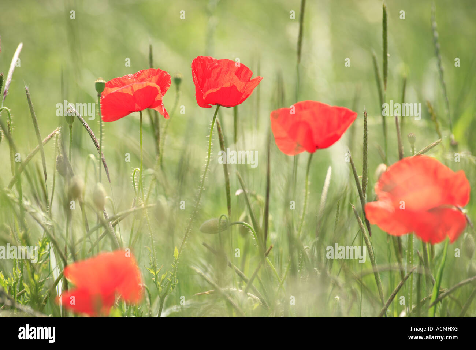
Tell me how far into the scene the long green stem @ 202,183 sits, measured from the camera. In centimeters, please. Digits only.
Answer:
50.9
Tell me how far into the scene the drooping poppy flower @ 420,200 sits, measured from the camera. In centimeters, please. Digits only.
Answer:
45.0
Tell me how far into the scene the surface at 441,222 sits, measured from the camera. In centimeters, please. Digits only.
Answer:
45.1
